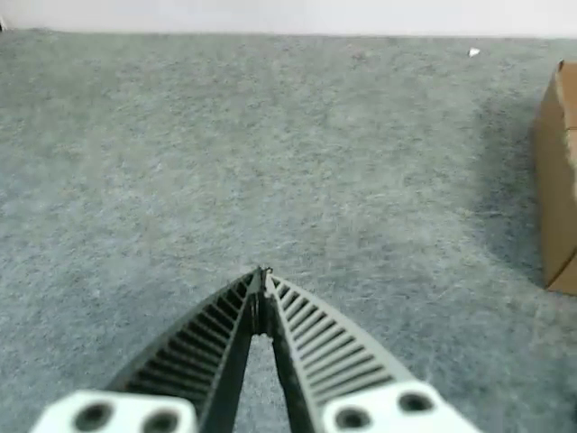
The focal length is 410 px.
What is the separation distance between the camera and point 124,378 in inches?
3.27

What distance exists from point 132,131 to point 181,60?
11.6cm

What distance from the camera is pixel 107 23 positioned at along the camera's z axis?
0.48m

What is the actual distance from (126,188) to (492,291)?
0.840 ft

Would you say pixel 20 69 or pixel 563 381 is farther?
pixel 20 69

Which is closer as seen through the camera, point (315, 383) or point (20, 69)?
point (315, 383)

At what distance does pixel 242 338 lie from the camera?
109 millimetres

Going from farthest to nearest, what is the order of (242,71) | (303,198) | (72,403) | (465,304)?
(242,71)
(303,198)
(465,304)
(72,403)

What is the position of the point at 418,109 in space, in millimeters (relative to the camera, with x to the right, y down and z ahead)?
(107, -87, 336)

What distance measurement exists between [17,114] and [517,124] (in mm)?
442

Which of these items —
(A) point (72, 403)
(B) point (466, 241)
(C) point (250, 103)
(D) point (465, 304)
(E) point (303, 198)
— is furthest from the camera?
(C) point (250, 103)

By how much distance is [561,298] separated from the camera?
8.61 inches

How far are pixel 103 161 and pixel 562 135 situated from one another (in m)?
0.32

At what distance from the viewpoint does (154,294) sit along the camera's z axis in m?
0.24

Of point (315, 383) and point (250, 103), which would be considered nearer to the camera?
point (315, 383)

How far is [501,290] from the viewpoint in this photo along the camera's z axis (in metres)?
0.22

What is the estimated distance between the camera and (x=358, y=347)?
9.4 cm

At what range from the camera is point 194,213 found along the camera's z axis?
0.28m

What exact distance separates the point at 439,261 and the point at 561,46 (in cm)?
28.0

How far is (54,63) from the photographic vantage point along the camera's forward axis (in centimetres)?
45.0

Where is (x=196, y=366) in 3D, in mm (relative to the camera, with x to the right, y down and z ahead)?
(-20, 33, 90)

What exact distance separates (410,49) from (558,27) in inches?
5.37

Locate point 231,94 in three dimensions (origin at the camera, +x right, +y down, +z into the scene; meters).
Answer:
(-0.053, -0.112, 0.377)
